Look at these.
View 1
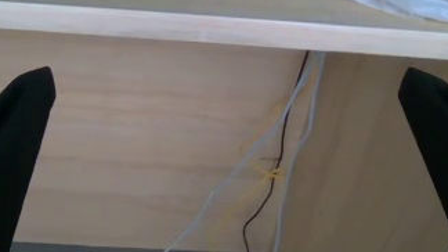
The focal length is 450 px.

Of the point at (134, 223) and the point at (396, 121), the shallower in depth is the point at (396, 121).
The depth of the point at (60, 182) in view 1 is 40 in.
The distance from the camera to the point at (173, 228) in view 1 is 44 in.
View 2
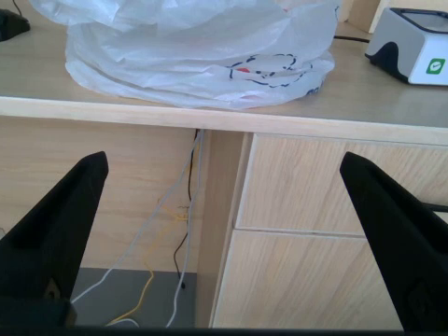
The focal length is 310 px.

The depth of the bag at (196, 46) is 9 in.
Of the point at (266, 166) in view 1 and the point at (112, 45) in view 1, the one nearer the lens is the point at (112, 45) in view 1.
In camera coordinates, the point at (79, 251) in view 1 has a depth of 44 in.
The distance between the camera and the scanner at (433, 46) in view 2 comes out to 14 in.
